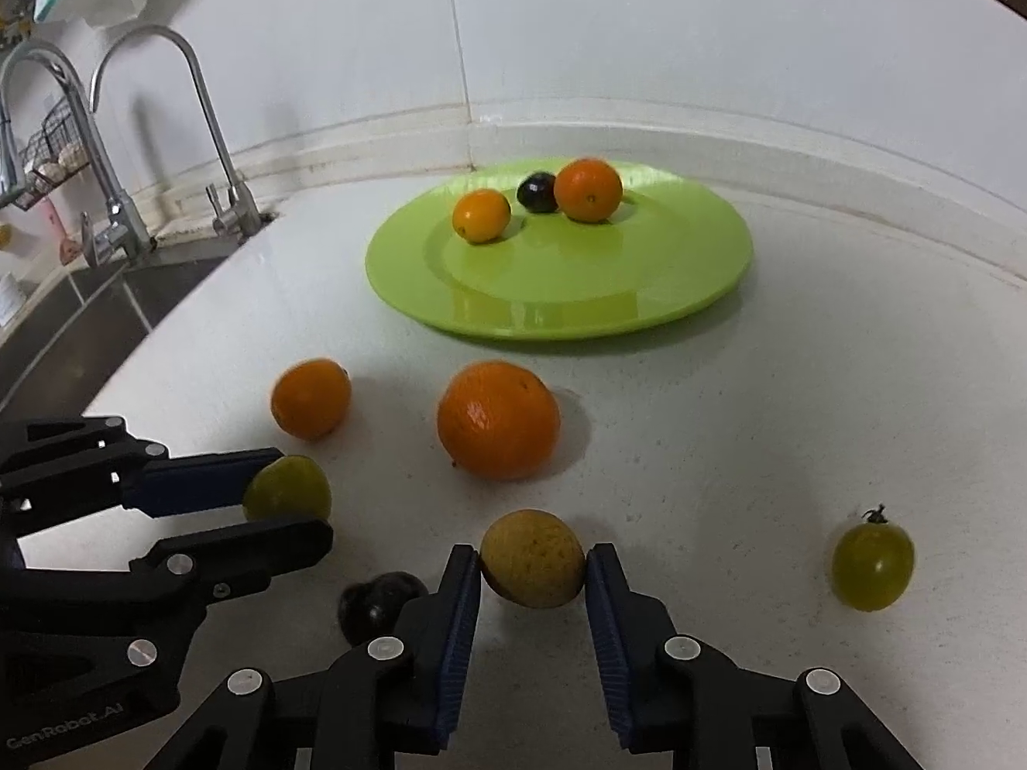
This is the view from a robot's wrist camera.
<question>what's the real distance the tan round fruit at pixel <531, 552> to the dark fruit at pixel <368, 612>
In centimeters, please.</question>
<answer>4.7 centimeters</answer>
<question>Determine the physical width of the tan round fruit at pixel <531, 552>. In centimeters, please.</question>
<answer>2.5 centimeters</answer>
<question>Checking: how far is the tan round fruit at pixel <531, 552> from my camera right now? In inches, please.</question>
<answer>4.3 inches</answer>
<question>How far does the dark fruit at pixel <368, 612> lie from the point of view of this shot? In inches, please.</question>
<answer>4.5 inches</answer>
